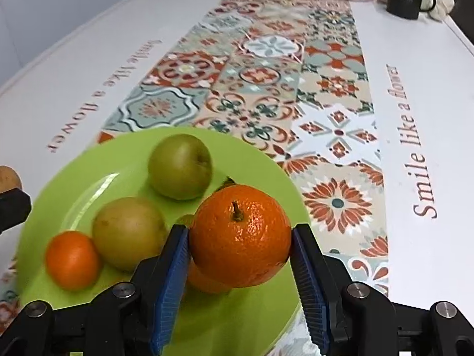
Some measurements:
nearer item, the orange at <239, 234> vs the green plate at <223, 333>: The orange.
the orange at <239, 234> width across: 3.7 cm.
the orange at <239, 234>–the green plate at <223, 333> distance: 9.4 cm.
